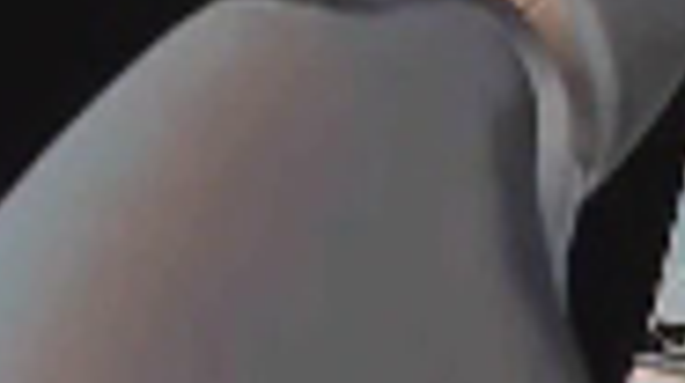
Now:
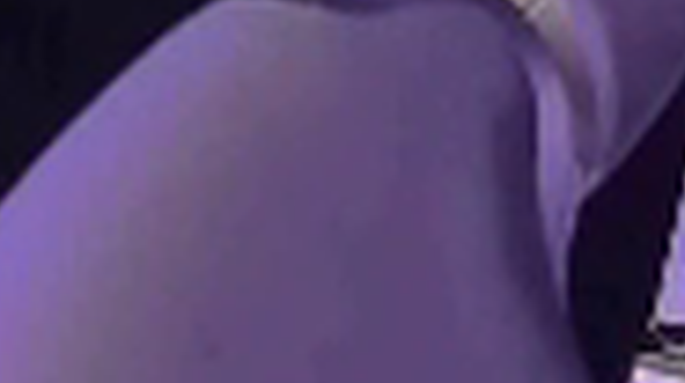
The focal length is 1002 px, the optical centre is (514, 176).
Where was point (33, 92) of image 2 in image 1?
[34, 55]
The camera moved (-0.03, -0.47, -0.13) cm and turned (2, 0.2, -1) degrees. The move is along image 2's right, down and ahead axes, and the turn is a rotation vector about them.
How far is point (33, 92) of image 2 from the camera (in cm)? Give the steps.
Match in image 1: (34, 55)
Lens distortion: too large to triangulate
Depth by eye ≈ 81.1 cm
